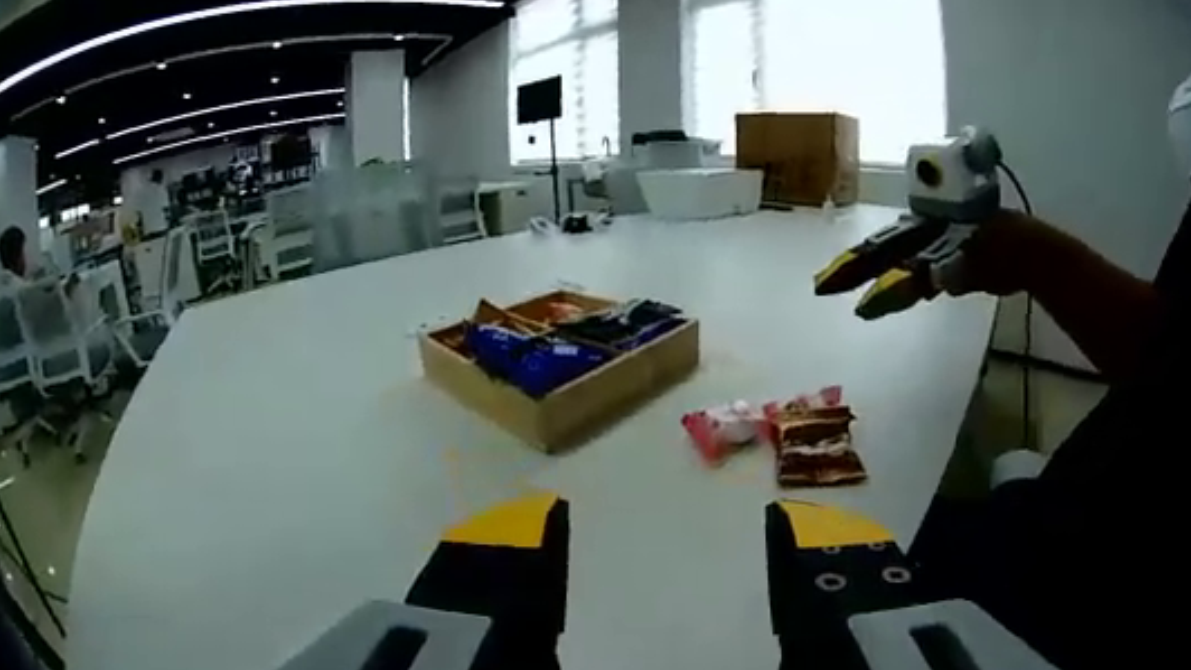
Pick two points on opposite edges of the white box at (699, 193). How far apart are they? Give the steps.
Real size ≈ 41.1 cm
Edge pixels: (643, 193), (760, 193)
Apparent size = 760 − 643 = 117 px
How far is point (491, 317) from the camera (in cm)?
42.9
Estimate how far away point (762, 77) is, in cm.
262.7
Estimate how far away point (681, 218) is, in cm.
146.1
